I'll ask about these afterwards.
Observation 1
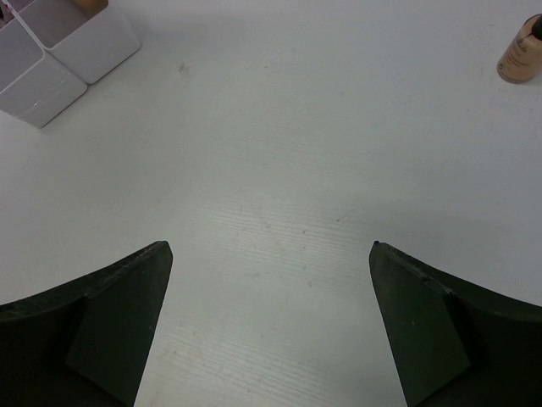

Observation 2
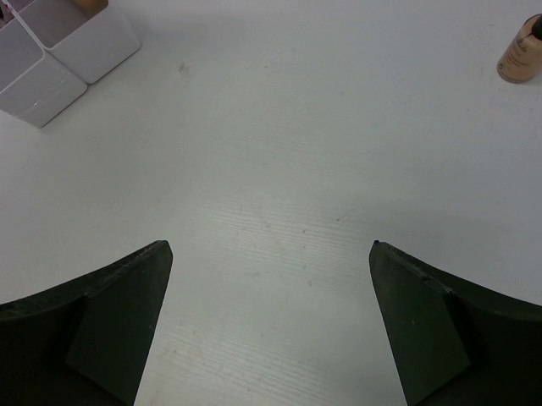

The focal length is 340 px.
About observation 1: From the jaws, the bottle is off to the right as seen in the photo.
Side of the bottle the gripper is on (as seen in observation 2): left
